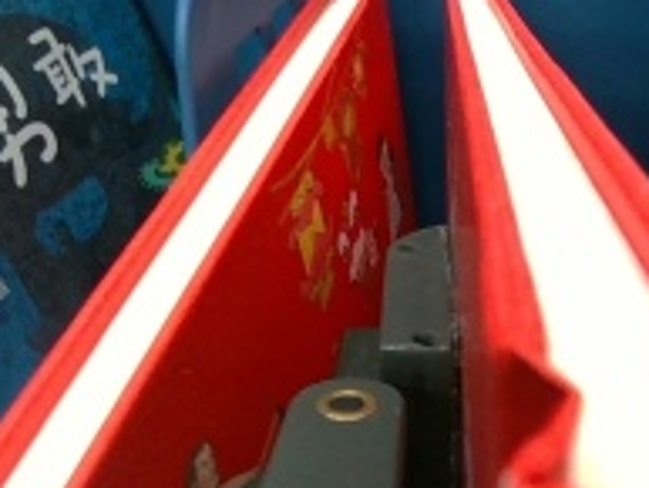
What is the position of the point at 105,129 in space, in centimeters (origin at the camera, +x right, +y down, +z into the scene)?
(-5.7, -3.0, 20.3)

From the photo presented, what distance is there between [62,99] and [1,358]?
6.4 cm

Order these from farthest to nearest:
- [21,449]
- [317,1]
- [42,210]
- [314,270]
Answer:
[42,210]
[317,1]
[314,270]
[21,449]

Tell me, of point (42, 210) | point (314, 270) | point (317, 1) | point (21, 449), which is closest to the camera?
point (21, 449)

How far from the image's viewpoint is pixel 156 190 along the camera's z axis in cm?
21.8

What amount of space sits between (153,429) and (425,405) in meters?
0.03

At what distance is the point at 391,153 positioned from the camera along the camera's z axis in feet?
0.62

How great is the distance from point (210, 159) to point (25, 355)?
9.5cm

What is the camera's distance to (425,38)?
0.19 metres

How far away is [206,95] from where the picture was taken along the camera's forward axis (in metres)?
0.13

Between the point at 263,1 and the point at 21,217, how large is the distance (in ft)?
0.26

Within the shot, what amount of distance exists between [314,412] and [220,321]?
0.02m

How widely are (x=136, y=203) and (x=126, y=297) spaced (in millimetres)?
130

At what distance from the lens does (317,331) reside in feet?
0.41

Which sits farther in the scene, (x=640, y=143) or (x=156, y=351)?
(x=640, y=143)

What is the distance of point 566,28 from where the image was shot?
18.0 cm

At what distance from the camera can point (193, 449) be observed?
8.4 centimetres

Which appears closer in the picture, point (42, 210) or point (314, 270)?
point (314, 270)

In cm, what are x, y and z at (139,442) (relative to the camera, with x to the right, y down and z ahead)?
(-1.8, 1.9, 7.5)

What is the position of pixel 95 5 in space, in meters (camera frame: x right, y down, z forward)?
(-0.059, -0.063, 0.202)

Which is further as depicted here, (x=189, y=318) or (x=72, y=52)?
(x=72, y=52)

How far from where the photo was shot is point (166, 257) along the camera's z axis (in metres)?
0.09

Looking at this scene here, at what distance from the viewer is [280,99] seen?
12.9cm
